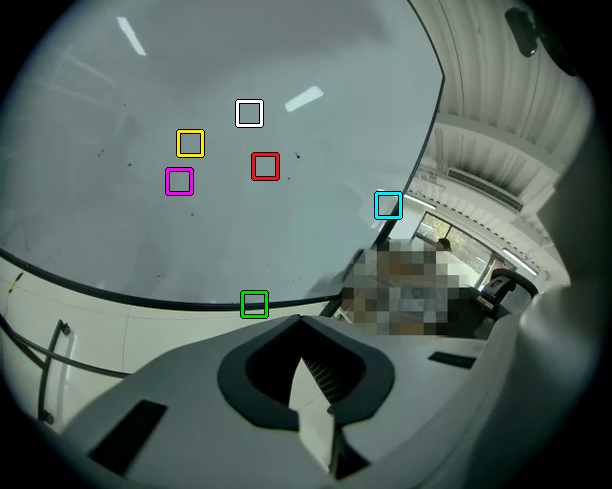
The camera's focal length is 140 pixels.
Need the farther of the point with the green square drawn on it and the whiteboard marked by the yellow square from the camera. The point with the green square drawn on it
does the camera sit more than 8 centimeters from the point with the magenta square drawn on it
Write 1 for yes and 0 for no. 1
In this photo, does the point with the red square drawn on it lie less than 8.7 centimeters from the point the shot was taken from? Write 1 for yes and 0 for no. 0
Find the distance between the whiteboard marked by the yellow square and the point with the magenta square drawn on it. 4.2 centimeters
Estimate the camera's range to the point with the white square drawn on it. 12.0 centimeters
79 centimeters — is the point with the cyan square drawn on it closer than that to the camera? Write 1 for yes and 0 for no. 1
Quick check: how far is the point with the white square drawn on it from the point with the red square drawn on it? 6.4 centimeters
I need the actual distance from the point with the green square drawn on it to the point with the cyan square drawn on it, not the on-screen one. 38.5 centimeters
